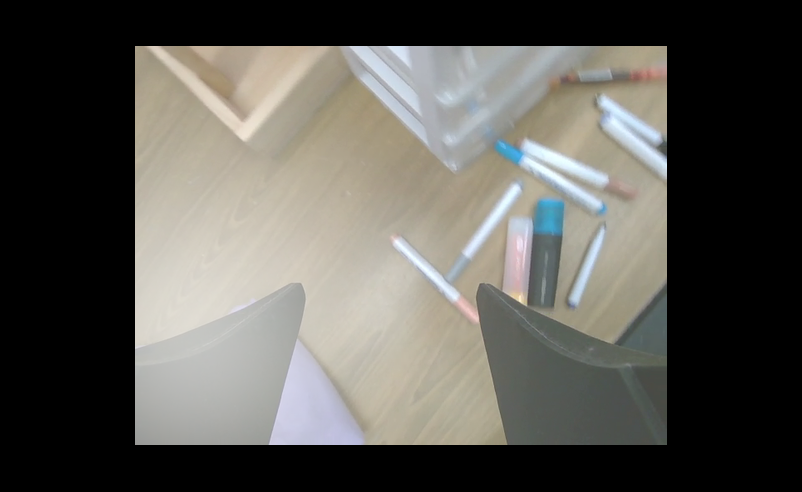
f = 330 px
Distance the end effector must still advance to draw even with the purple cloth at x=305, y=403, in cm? 0.7 centimetres
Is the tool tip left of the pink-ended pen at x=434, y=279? yes
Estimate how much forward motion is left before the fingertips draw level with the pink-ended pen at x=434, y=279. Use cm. 10.7 centimetres
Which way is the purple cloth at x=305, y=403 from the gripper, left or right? left
